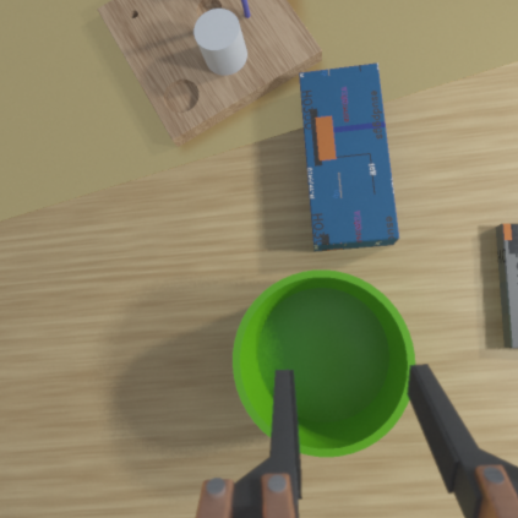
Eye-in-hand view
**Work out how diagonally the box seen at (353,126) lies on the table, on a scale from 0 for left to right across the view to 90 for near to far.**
86 degrees

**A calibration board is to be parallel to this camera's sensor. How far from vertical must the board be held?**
78 degrees

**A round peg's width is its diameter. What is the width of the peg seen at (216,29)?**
0.034 m

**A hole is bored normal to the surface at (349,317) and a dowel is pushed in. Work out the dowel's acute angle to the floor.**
90 degrees

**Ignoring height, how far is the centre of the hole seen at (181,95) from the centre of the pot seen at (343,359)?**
0.228 m

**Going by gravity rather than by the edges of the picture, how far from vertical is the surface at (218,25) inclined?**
90 degrees

